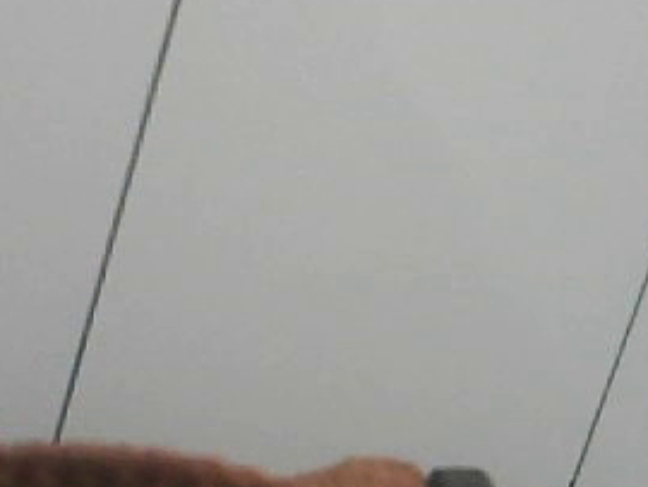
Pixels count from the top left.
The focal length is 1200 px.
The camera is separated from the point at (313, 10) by 68 cm.
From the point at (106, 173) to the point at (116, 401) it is 14 cm.
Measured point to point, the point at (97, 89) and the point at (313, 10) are 13 cm apart.
